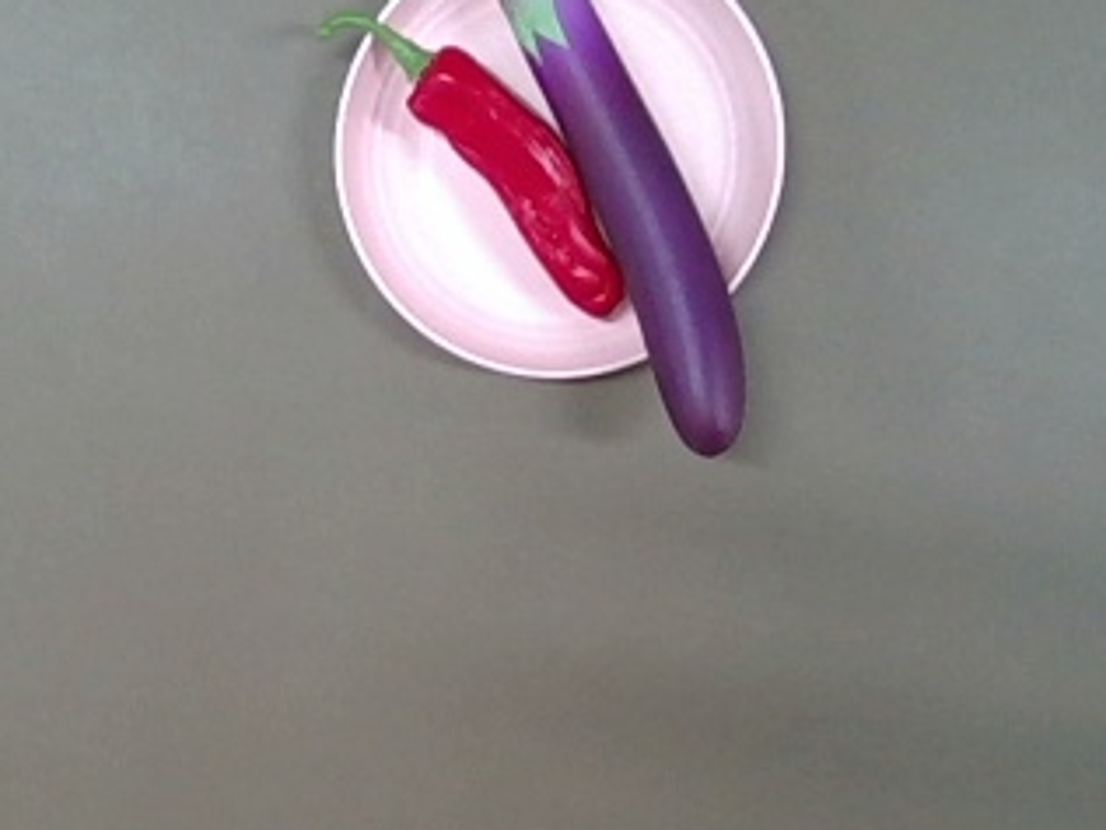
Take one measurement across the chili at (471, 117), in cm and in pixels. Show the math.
Real size ≈ 15.5 cm
Opposite edges: (386, 24), (625, 285)
Size in pixels = √((625 - 386)² + (285 - 24)²) = 354 px
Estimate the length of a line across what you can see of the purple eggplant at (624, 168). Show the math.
Real size ≈ 3.8 cm
Opposite edges: (586, 184), (670, 150)
Size in pixels = √((670 - 586)² + (184 - 150)²) = 91 px
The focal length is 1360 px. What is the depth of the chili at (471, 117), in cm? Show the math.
Distance from the camera = focal length · real size / size in pixels = 1360 · 15.5 / 354 = 59.5 cm
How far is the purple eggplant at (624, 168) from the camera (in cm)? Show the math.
Distance from the camera = focal length · real size / size in pixels = 1360 · 3.8 / 91 = 56.8 cm
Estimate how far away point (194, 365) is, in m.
0.647
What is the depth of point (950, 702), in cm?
65.8
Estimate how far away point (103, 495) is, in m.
0.658
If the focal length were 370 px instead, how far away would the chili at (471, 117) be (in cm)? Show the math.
Distance from the camera = focal length · real size / size in pixels = 370 · 15.5 / 354 = 16.2 cm
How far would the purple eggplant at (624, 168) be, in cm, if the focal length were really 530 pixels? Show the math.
Distance from the camera = focal length · real size / size in pixels = 530 · 3.8 / 91 = 22.1 cm
